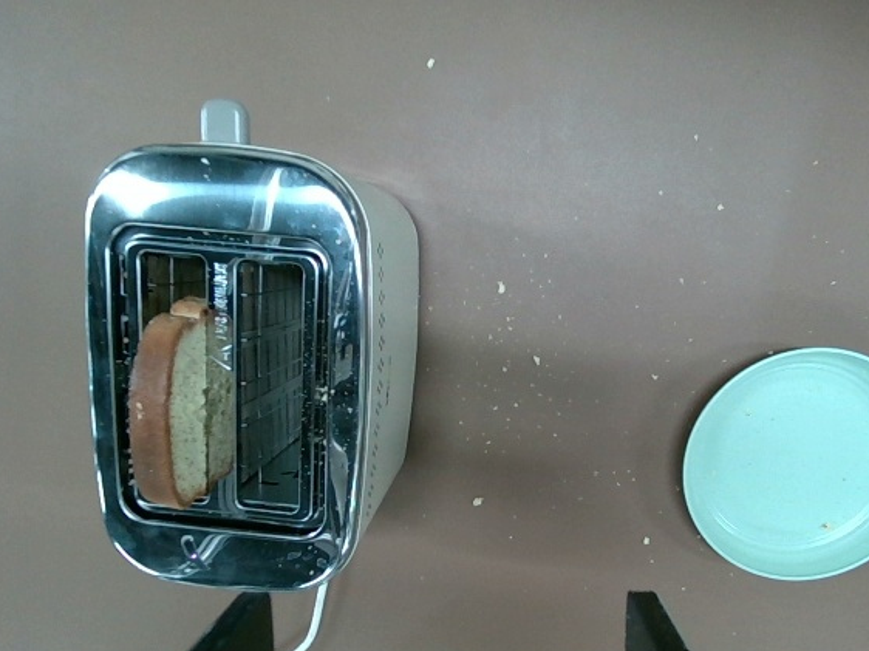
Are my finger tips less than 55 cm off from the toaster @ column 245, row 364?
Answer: Yes
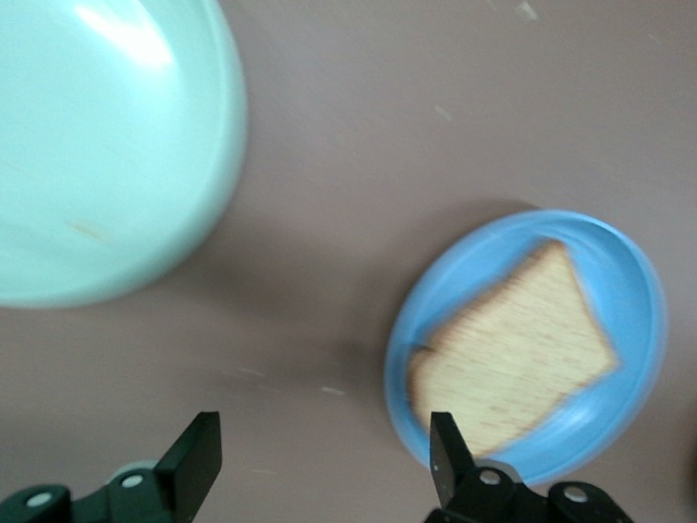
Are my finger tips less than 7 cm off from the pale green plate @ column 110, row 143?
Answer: No
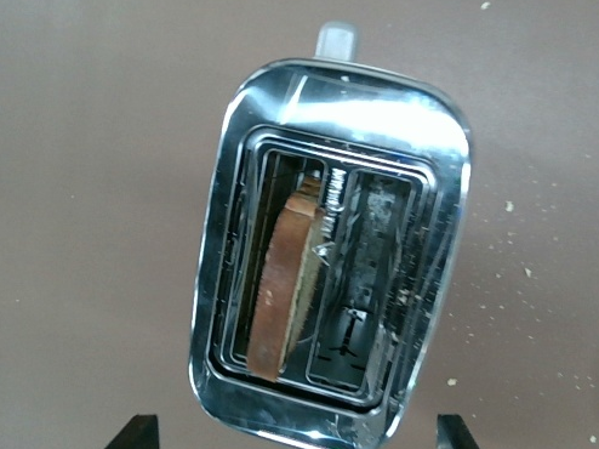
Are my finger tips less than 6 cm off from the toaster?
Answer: No
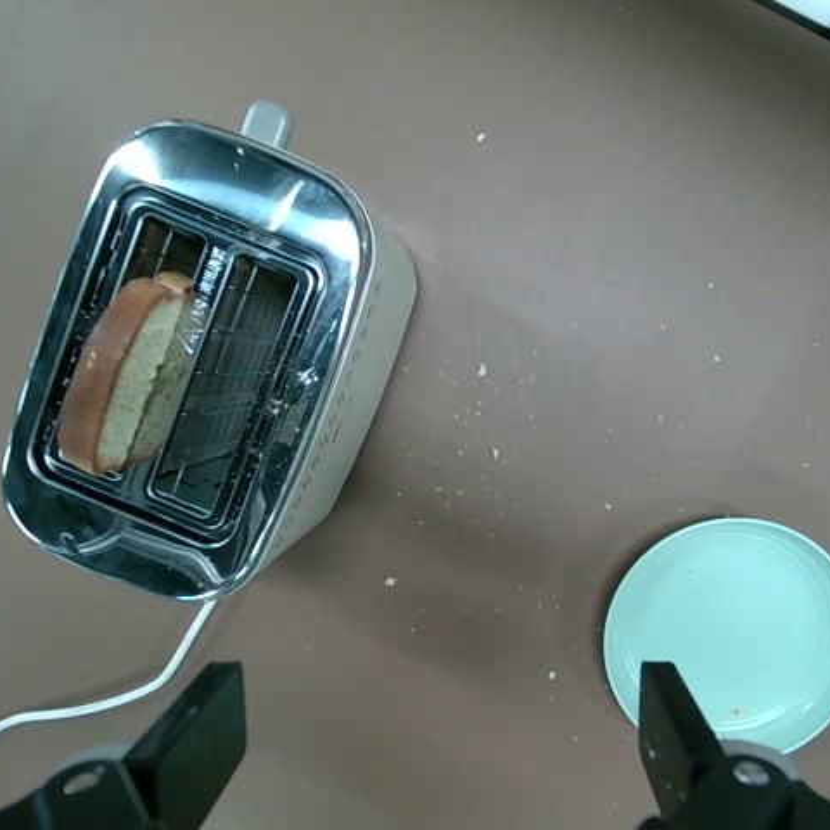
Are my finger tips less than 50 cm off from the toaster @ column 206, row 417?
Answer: Yes
